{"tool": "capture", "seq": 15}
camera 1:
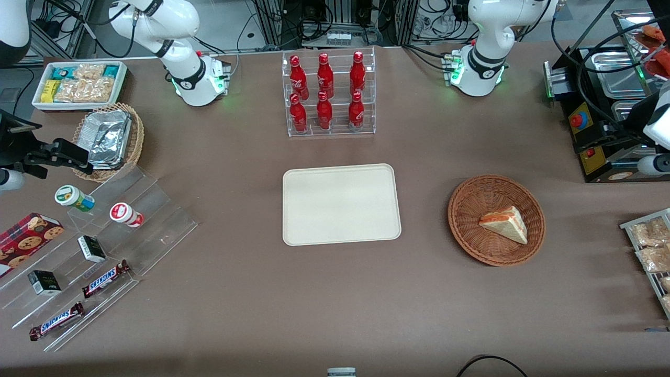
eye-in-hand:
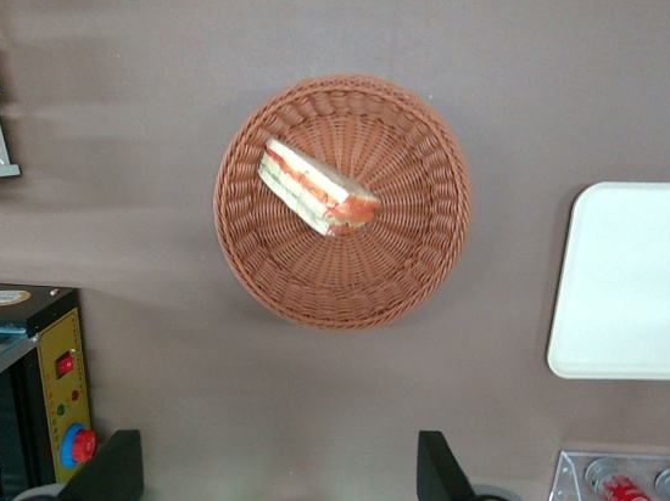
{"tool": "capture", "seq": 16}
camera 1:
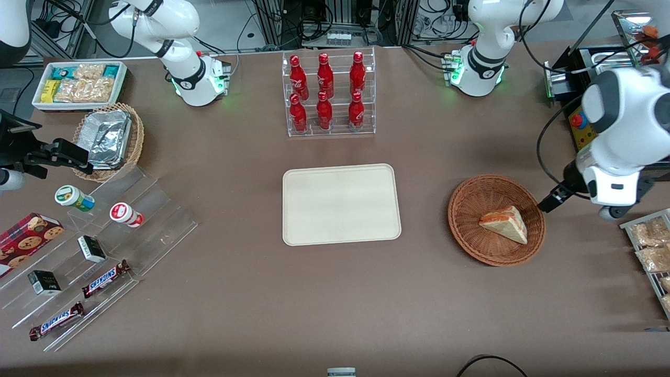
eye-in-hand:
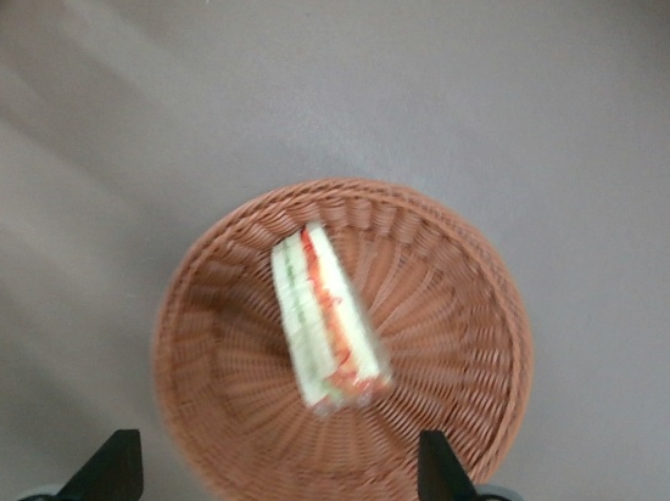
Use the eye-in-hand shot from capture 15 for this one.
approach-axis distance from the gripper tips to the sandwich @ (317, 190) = 0.33 meters.
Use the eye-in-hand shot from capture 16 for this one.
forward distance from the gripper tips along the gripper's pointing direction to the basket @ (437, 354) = 0.23 meters.
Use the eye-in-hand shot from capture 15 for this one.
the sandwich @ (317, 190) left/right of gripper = Right.
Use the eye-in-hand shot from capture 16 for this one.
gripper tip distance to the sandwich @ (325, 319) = 0.15 meters.
